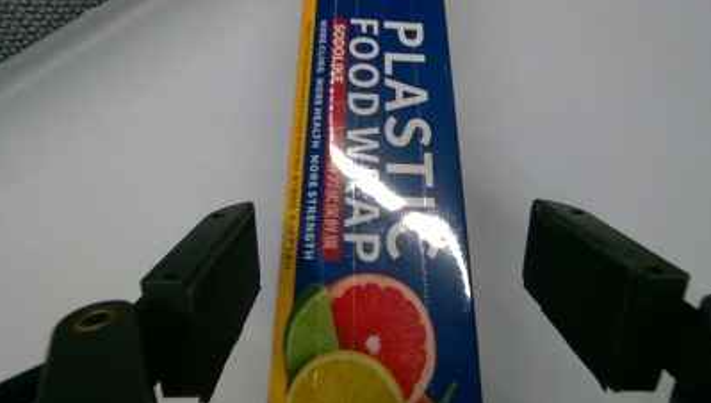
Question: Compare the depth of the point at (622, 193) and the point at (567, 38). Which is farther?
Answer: The point at (567, 38)

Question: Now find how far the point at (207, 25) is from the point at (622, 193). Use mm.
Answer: 227 millimeters

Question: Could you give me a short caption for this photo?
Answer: Food wrap box between gripper fingers

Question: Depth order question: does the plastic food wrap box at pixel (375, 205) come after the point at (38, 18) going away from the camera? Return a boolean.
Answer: False

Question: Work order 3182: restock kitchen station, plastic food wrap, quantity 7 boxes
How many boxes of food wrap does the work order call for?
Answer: 7 boxes

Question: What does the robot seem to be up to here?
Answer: Apparently lining up to grasp a box

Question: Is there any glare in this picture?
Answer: Yes, bright reflections wash out some of the lettering on the shiny packaging.

